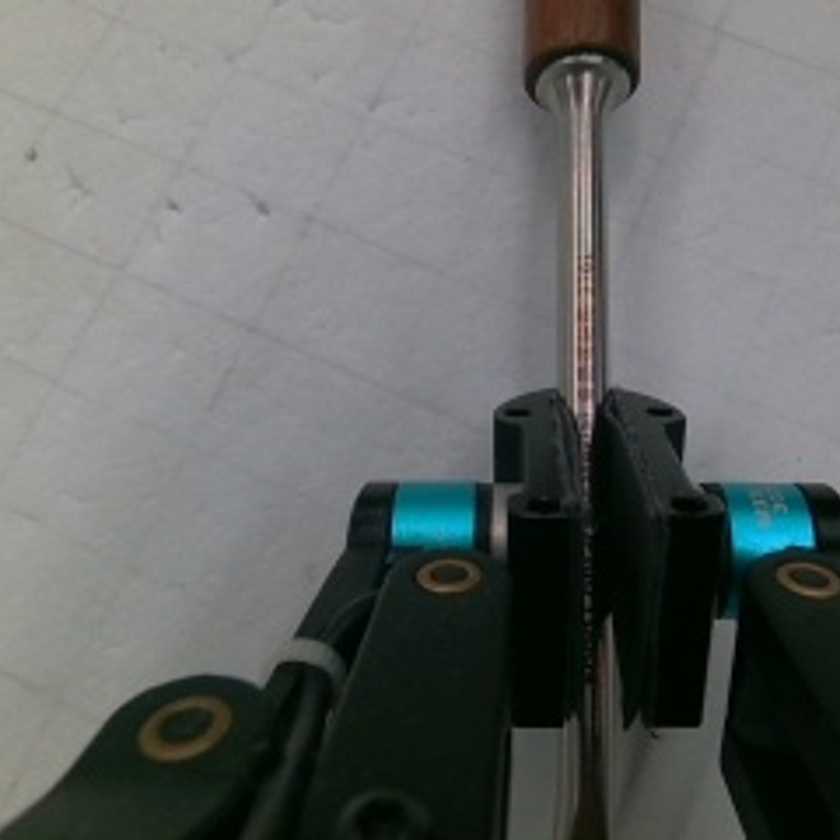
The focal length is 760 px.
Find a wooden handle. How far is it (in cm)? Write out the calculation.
Pixel: (596, 36)
Opposite edges: (526, 47), (638, 47)
Size in pixels = 638 − 526 = 112 px
Actual size ≈ 1.4 cm
Distance = focal length × actual size ÷ size in pixels = 760 × 1.4 ÷ 112 = 9.5 cm
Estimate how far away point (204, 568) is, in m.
0.112
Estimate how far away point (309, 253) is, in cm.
12.1
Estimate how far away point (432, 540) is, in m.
0.079
